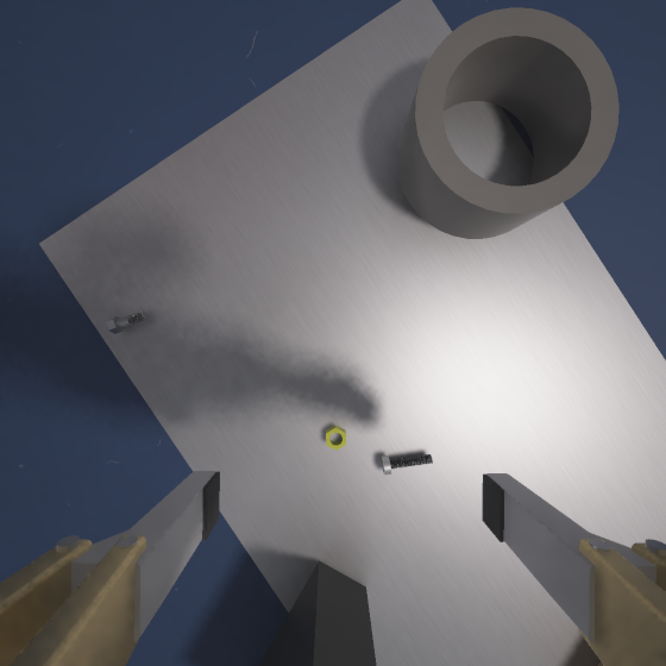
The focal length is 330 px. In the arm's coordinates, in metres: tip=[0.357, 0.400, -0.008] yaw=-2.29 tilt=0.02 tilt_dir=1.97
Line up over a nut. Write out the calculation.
Nut: at (337, 444)
Spot straight below the gripper: (344, 435)
Gap right in the picture ≈ -0.005 m
Gap up in the picture ≈ -0.007 m
Picture right, in the arm's axes = (cos(yaw), sin(yaw)) = (cos(-2.29), sin(-2.29)) = (-0.659, -0.752)
Picture up, in the arm's axes = (-sin(yaw), cos(yaw)) = (0.752, -0.659)
Move = gap right × picture right + gap up × picture up = -0.005 × (-0.659, -0.752) + (-0.007) × (0.752, -0.659) = (-0.002, 0.008) m
Goal = tip + move = (0.357, 0.400) + (-0.002, 0.008) = (0.355, 0.408) m
Distance to move = √((-0.002)² + 0.008²) = 0.008 m
Already lined up (within 0.02 m)? 0.008 < 0.02, so yes
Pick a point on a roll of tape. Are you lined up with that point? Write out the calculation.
Roll of tape: at (532, 88)
Spot straight below the gripper: (344, 435)
Gap right in the picture ≈ 0.107 m
Gap up in the picture ≈ 0.212 m
Picture right, in the arm's axes = (cos(yaw), sin(yaw)) = (cos(-2.29), sin(-2.29)) = (-0.659, -0.752)
Picture up, in the arm's axes = (-sin(yaw), cos(yaw)) = (0.752, -0.659)
Move = gap right × picture right + gap up × picture up = 0.107 × (-0.659, -0.752) + 0.212 × (0.752, -0.659) = (0.089, -0.220) m
Goal = tip + move = (0.357, 0.400) + (0.089, -0.220) = (0.446, 0.180) m
Distance to move = √(0.089² + (-0.220)²) = 0.237 m
Lined up (within 0.02 m)? 0.237 ≥ 0.02, so no
